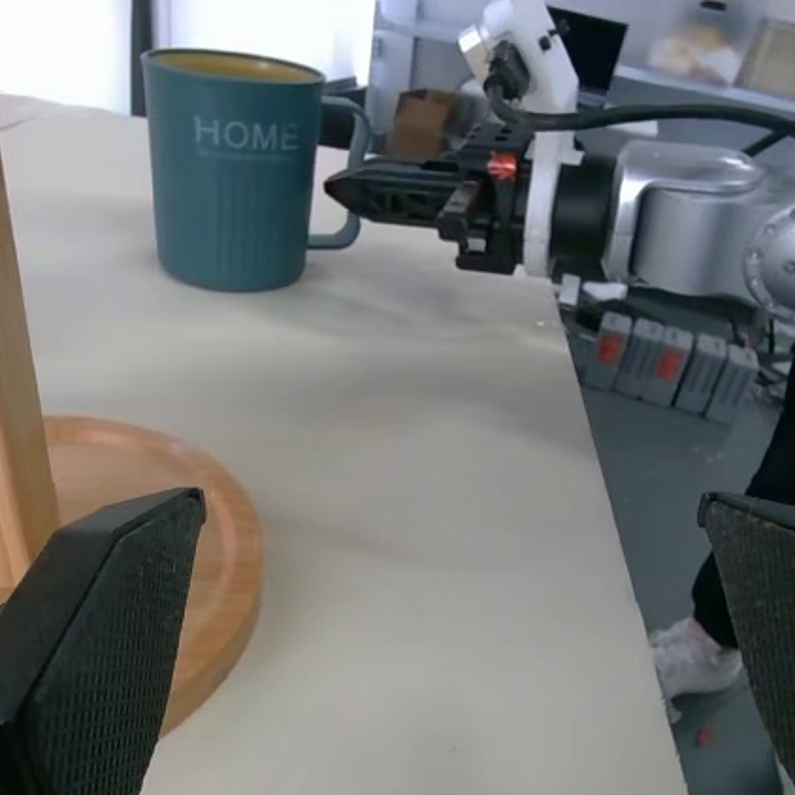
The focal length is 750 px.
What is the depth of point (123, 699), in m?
0.075
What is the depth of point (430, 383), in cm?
33.2
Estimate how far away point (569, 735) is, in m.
0.193
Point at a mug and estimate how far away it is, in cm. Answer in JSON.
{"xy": [234, 170], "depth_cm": 33.8}
